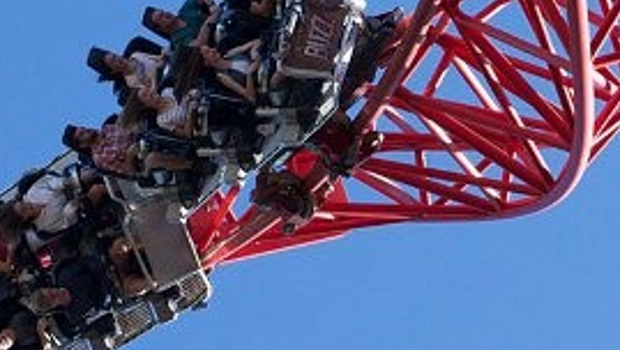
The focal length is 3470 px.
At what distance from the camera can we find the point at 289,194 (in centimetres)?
2380

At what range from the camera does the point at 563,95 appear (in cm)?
2221

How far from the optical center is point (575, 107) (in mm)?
21457

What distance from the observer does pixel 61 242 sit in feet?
78.8

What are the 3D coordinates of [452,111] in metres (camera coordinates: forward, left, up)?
(23.03, -0.95, 0.42)

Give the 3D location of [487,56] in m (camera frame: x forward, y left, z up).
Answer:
(22.56, -1.15, 0.77)

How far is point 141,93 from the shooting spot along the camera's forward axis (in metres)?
23.1

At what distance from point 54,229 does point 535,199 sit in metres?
3.35

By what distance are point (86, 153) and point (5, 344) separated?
1.53m

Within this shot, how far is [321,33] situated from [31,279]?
316 centimetres

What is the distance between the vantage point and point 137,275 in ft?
78.0

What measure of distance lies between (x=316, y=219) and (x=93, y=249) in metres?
1.66

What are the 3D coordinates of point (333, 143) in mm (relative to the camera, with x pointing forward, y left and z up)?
(23378, -155, 210)

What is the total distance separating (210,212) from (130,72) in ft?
4.47

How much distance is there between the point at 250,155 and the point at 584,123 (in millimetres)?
2455

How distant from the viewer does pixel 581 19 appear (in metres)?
20.6

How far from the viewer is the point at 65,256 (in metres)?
24.0

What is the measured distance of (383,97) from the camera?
2290 centimetres
